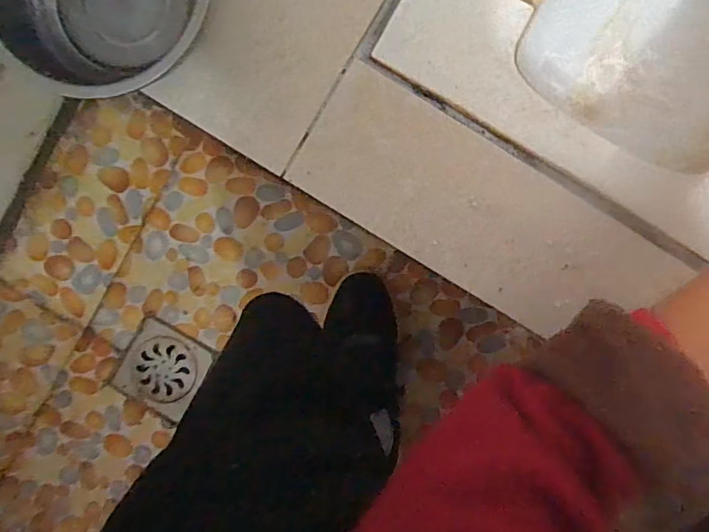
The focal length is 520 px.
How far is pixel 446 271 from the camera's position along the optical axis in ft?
1.470

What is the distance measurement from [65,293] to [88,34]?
0.377 metres

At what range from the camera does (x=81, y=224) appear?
69.7 centimetres

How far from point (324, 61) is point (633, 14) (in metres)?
0.308

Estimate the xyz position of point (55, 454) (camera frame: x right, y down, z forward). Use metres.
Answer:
(-0.407, 0.258, 0.732)

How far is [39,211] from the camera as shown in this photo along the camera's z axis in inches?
26.83

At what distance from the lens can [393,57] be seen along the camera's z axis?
1.446ft

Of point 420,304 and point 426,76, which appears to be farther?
point 420,304

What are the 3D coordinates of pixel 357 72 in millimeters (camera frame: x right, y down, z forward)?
(3, -167, 445)

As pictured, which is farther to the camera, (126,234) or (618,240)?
(126,234)

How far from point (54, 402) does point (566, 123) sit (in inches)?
28.50

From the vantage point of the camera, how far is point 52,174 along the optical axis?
26.64 inches

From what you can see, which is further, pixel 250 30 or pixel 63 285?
pixel 63 285

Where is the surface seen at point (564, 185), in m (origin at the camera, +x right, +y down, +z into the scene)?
(0.180, -0.069, 0.430)

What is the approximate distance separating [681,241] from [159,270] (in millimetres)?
595

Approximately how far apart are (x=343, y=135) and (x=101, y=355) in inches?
19.32

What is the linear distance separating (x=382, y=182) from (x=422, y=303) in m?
0.240

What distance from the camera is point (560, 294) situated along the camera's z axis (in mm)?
437

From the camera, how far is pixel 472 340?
2.103ft

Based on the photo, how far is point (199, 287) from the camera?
68.9cm

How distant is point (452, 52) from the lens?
1.431 feet
